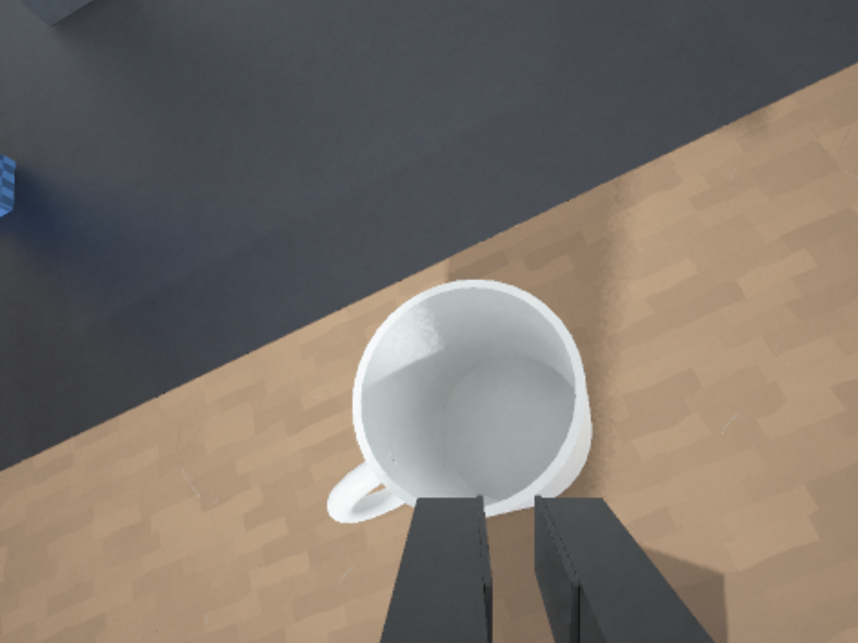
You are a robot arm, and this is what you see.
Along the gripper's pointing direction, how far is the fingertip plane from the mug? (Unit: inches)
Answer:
Around 5.8 inches
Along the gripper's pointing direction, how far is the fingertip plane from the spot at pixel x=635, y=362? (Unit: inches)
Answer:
Around 5.3 inches
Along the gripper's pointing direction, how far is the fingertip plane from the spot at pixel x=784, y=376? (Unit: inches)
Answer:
Around 4.5 inches
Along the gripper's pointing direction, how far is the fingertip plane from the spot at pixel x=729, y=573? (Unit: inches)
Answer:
Around 3.7 inches
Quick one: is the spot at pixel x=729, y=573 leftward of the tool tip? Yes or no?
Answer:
No
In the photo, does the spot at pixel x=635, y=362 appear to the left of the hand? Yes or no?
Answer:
No
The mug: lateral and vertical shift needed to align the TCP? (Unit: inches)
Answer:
Left 0.3 inches, up 0.1 inches
